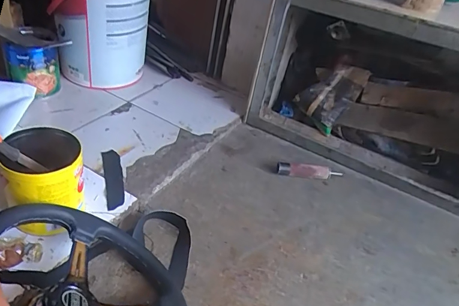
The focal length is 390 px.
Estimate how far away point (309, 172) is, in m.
0.986
